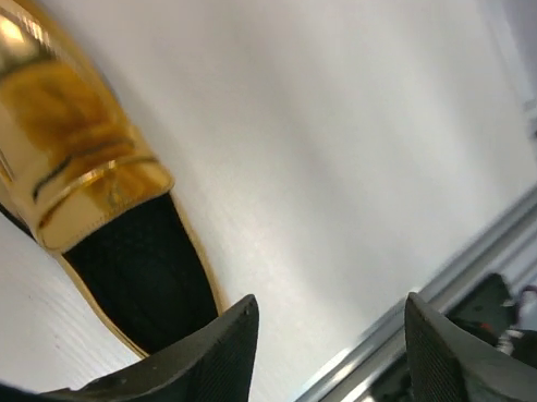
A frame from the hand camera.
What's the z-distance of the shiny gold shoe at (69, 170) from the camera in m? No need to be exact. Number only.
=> 0.22
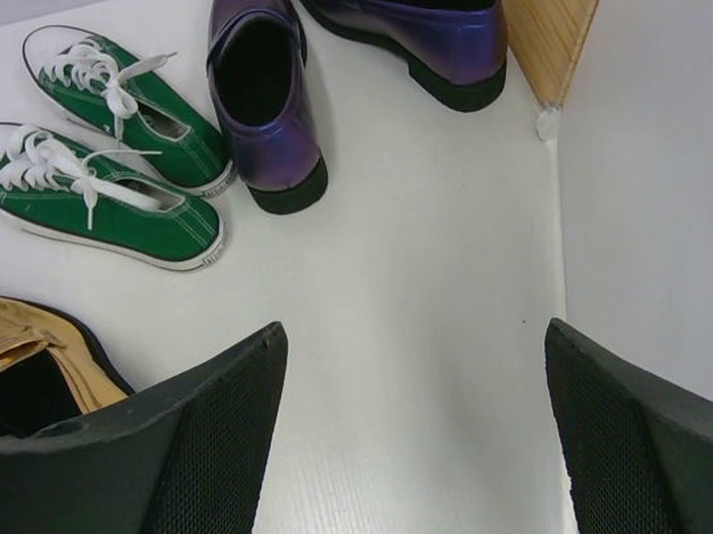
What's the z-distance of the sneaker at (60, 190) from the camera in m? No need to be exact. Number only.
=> 0.42
